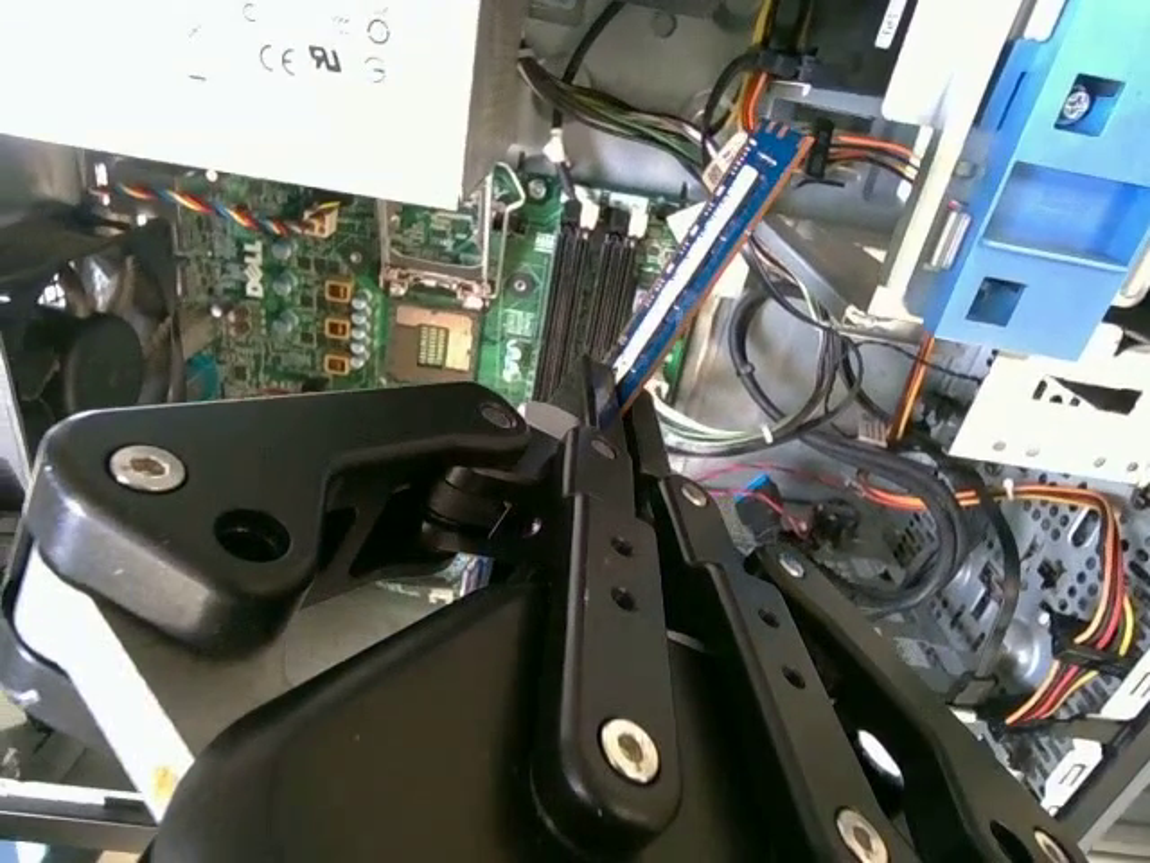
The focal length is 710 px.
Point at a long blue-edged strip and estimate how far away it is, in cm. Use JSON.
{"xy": [777, 148], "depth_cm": 13.4}
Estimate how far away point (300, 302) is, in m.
0.33
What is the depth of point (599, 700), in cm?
6.6
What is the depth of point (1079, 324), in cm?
17.3
